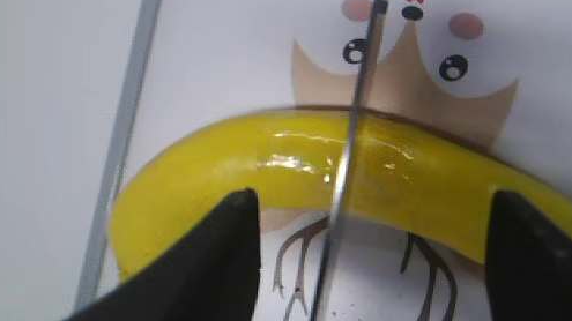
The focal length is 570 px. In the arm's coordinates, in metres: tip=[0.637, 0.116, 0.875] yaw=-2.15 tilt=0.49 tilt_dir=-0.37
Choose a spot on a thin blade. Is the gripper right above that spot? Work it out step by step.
Thin blade: at (343, 176)
Where the gripper would land: (391, 208)
Gap right in the image ≈ -0.015 m
Gap up in the image ≈ 0.010 m
Image right, in the arm's axes = (cos(yaw), sin(yaw)) = (cos(-2.15), sin(-2.15)) = (-0.547, -0.837)
Image up, in the arm's axes = (-sin(yaw), cos(yaw)) = (0.837, -0.547)
Move = gap right * image right + gap up * image up = -0.015 * (-0.547, -0.837) + 0.010 * (0.837, -0.547) = (0.017, 0.007) m
New position = tip + move = (0.637, 0.116) + (0.017, 0.007) = (0.654, 0.123) m
Distance to move = sqrt(0.017^2 + 0.007^2) = 0.018 m
Lined up (within 0.02 m)? 0.018 < 0.02, so yes
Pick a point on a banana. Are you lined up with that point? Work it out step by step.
Banana: at (421, 184)
Where the gripper would land: (391, 208)
Gap right in the image ≈ 0.009 m
Gap up in the image ≈ 0.008 m
Image right, in the arm's axes = (cos(yaw), sin(yaw)) = (cos(-2.15), sin(-2.15)) = (-0.547, -0.837)
Image up, in the arm's axes = (-sin(yaw), cos(yaw)) = (0.837, -0.547)
Move = gap right * image right + gap up * image up = 0.009 * (-0.547, -0.837) + 0.008 * (0.837, -0.547) = (0.002, -0.012) m
New position = tip + move = (0.637, 0.116) + (0.002, -0.012) = (0.639, 0.104) m
Distance to move = sqrt(0.002^2 + (-0.012)^2) = 0.012 m
Lined up (within 0.02 m)? 0.012 < 0.02, so yes
